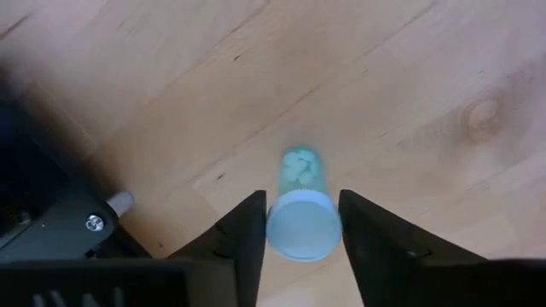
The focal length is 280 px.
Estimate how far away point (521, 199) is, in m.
0.15
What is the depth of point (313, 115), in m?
0.15
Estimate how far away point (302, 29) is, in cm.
13.2
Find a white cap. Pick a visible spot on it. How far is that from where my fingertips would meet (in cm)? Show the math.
Where the fingertips would meet: pixel (301, 205), depth ≈ 11.0 cm
White cap: pixel (304, 223), depth ≈ 9.5 cm
Ahead = object depth − fingertip depth = 9.5 − 11.0 = -1.5 cm
Right of the fingertips ≈ 0.0 cm
Down from the fingertips ≈ 0.4 cm
Distance = √(ahead² + right² + down²) = √((-1.5)² + 0.0² + 0.4²) = 1.6 cm
